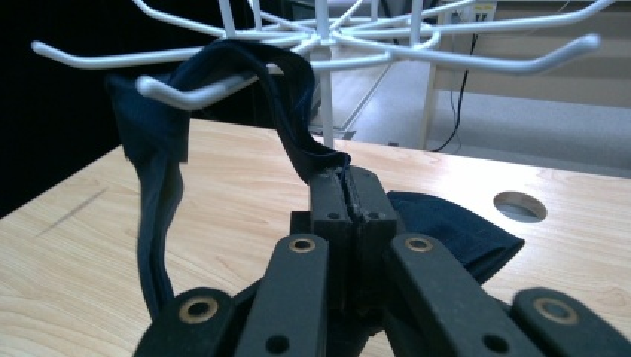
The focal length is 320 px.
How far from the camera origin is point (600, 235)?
0.299 metres

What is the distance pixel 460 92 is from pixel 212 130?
113.3cm

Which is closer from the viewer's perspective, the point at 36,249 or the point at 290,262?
the point at 290,262

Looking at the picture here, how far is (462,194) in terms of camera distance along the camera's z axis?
358 millimetres

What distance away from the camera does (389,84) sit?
7.504 feet

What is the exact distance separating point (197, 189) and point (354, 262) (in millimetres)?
348

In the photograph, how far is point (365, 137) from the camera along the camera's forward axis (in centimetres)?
171.8

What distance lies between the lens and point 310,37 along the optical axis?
0.471ft

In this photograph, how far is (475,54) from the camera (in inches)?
48.34

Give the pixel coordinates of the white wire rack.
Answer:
[328,45]

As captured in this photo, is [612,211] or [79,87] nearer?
[612,211]

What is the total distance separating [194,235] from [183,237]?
0.011m

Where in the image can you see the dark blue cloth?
[287,95]

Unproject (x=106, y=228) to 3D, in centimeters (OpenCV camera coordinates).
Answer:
(-22.8, 5.5, 35.1)

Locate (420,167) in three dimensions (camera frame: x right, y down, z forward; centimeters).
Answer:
(13.1, -1.3, 40.3)

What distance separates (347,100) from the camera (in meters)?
2.110

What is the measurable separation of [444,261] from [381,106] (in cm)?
203.2

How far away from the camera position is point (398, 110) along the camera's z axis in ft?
6.370
